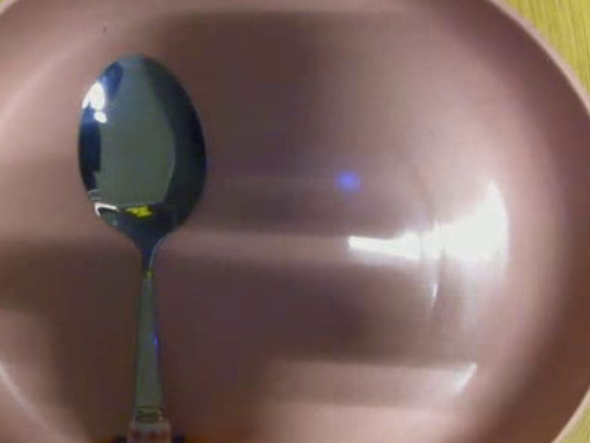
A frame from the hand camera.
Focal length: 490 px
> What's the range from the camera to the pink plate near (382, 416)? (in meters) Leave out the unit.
0.135
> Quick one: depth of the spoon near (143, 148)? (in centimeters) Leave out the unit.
12.8
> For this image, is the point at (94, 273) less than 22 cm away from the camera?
yes
